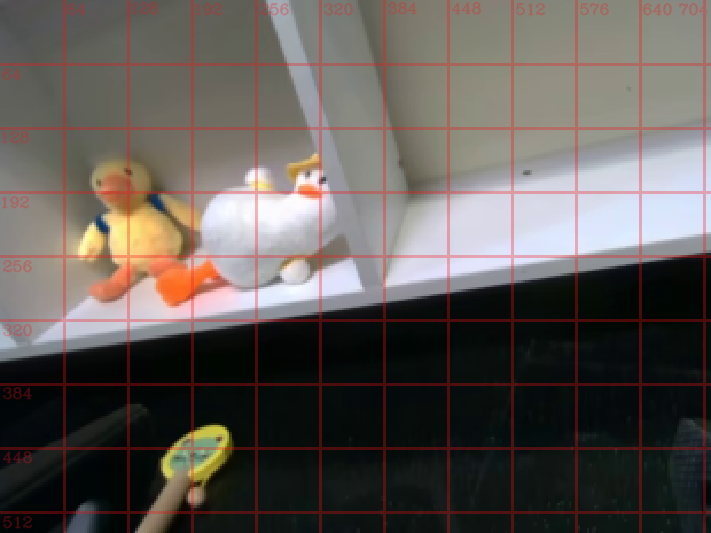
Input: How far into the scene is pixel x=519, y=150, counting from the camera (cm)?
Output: 45.0
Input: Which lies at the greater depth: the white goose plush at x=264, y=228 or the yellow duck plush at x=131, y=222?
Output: yellow duck plush
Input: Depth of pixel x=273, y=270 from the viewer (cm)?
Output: 36.4
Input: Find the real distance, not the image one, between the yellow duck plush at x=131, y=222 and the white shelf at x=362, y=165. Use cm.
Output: 25.3
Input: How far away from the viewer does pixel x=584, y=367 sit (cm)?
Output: 31.8
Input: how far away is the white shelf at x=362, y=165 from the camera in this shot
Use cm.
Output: 33.1
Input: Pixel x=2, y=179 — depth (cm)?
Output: 42.2
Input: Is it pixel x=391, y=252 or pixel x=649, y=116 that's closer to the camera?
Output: pixel x=391, y=252
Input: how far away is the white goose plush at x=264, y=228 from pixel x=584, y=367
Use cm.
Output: 24.1
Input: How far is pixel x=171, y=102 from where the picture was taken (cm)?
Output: 45.8
